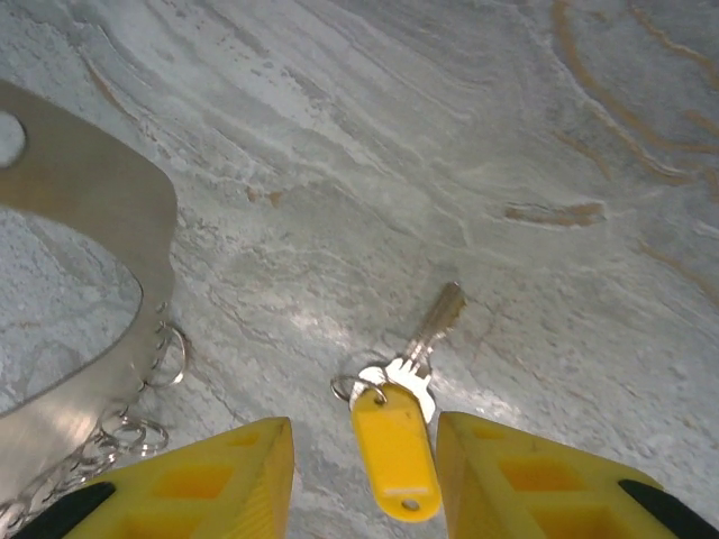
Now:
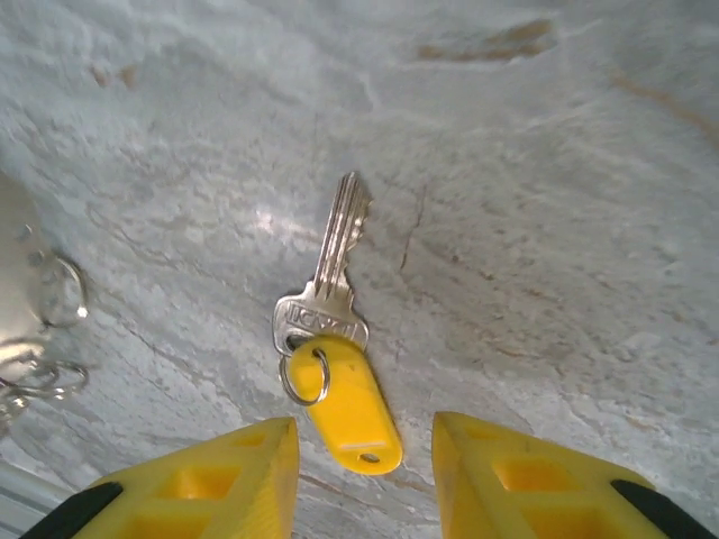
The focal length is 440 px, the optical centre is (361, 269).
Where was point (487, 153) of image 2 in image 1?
[548, 286]
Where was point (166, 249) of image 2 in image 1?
[271, 330]
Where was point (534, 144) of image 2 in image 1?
[583, 284]
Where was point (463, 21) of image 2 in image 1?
[540, 197]
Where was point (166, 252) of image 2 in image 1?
[270, 332]
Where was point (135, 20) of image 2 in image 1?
[292, 162]
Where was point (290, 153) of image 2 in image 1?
[395, 268]
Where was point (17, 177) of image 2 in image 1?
[154, 259]
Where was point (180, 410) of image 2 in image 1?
hidden
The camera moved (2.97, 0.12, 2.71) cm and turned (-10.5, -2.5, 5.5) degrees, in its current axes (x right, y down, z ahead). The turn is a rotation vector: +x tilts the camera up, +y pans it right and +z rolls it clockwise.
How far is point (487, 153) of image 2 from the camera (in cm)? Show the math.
Match in image 1: (548, 286)
Lens distortion: small
Corrected for the turn = (548, 286) rotated by (10.5, 2.5, -5.5) degrees = (571, 185)
Shift in x = 571 − 487 = 84 px
Pixels from centre = 571 − 361 = 210 px
Depth = (focal length × move right − pixels from centre × move ahead) / shift = (440 × 2.97 − 210 × 2.71) / 84 = (1306.8 − 569.1) / 84 = 737.7 / 84 = 8.8 cm
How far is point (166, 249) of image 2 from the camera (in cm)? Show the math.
Match in image 1: (271, 330)
Lens distortion: small
Corrected for the turn = (271, 330) rotated by (10.5, 2.5, -5.5) degrees = (294, 256)
Shift in x = 294 − 166 = 128 px
Pixels from centre = 294 − 361 = -67 px
Depth = (focal length × move right − pixels from centre × move ahead) / shift = (440 × 2.97 − (-67) × 2.71) / 128 = (1306.8 − (-181.57)) / 128 = 1488.37 / 128 = 11.6 cm
